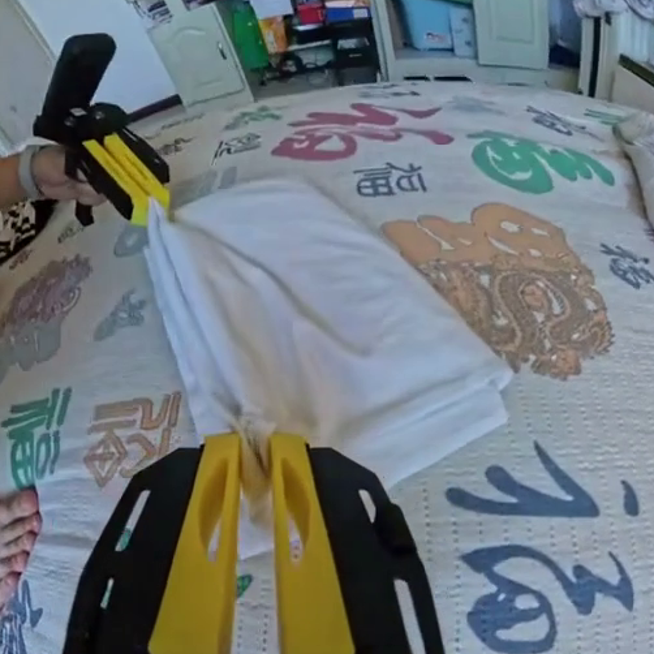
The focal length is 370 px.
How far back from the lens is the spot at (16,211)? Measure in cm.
About 43.4 cm.
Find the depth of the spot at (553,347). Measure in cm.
About 20.5 cm.
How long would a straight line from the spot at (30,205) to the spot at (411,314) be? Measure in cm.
About 57.1 cm.
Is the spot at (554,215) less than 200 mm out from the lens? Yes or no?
No.
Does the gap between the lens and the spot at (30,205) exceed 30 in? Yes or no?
No.
